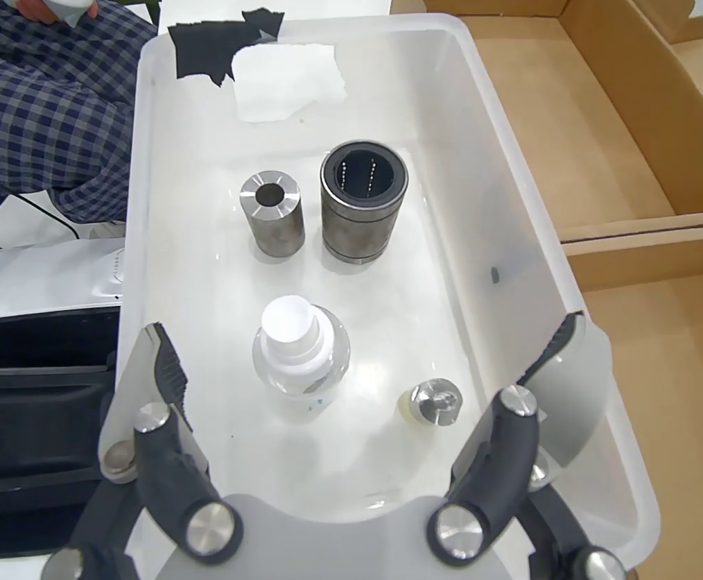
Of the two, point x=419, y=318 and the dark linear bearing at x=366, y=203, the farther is point x=419, y=318.
